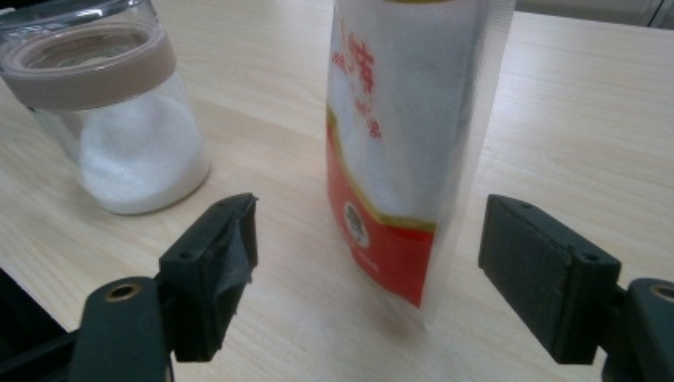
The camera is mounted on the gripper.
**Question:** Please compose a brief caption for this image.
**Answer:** A robotic gripper is positioned around a printed packet on a table beside a clear jar.

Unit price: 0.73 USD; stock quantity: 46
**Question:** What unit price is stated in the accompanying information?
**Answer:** The stated unit price is 0.73 USD.

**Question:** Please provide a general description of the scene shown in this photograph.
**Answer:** A translucent packet with red and gold printing stands upright on a light wood-grain surface, between the two dark jaws of a gripper. To its left is a clear jar that is partly filled with a white, powdery or granular substance.

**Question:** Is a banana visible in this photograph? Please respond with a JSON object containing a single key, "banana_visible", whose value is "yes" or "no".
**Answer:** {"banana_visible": "no"}

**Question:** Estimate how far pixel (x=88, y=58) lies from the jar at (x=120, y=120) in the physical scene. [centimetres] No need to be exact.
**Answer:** 6

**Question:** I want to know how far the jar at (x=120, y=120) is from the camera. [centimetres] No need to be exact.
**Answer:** 18

